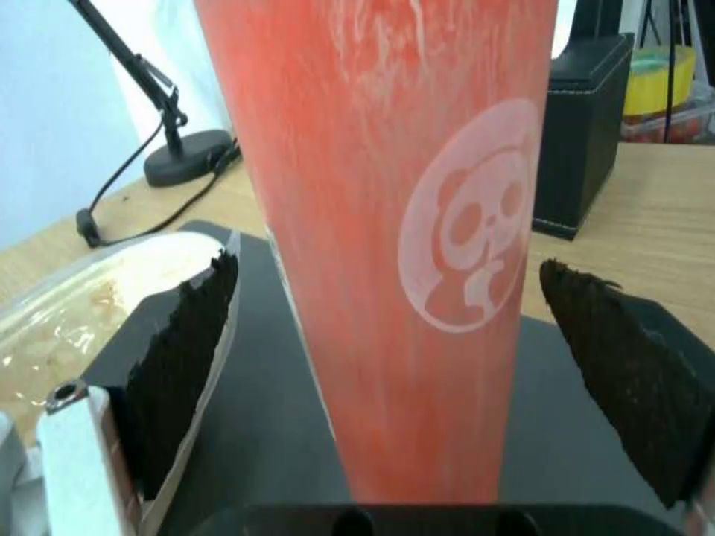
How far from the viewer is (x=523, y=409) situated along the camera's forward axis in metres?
0.185

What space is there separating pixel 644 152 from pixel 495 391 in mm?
364

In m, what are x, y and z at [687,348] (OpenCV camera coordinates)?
(0.071, 0.013, 0.077)

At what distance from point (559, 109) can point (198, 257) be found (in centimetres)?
25.5

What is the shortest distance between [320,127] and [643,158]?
1.310 ft

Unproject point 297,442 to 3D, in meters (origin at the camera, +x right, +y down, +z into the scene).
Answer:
(-0.033, 0.070, 0.194)

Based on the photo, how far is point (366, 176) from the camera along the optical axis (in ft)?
0.212

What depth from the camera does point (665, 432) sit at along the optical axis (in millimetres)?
78

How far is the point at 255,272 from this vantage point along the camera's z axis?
0.315 metres

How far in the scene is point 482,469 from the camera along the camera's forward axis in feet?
0.362

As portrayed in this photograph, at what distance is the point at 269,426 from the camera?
0.204 meters

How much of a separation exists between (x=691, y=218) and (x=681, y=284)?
0.071m

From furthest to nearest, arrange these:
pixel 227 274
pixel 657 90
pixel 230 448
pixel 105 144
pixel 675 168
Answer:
pixel 105 144
pixel 657 90
pixel 675 168
pixel 230 448
pixel 227 274

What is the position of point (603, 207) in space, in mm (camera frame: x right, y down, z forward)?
(202, -38, 296)

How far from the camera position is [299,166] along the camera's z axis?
0.222 feet

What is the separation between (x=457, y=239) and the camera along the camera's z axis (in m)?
0.072

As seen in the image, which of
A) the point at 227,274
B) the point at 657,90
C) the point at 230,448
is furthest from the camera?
the point at 657,90

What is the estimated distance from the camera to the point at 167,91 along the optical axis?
0.616 m

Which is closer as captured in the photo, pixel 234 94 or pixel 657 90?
pixel 234 94

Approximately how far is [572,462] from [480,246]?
0.133 meters

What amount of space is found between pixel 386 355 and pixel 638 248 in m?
0.256

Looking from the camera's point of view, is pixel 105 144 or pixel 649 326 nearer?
pixel 649 326

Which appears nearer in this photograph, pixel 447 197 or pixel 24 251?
pixel 447 197
